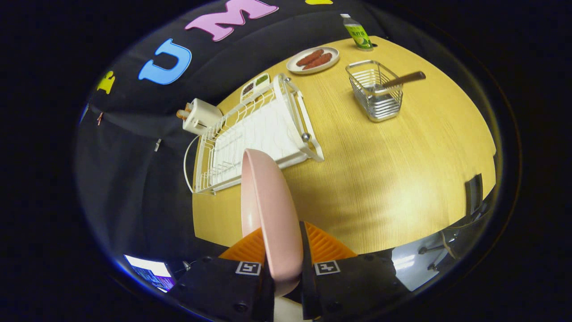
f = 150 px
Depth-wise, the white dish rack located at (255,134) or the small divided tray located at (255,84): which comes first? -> The white dish rack
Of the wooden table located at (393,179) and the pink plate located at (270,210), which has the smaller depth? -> The pink plate
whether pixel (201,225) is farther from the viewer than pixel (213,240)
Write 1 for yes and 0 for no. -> 1
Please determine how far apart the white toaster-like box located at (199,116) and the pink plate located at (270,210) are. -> 54.2 cm
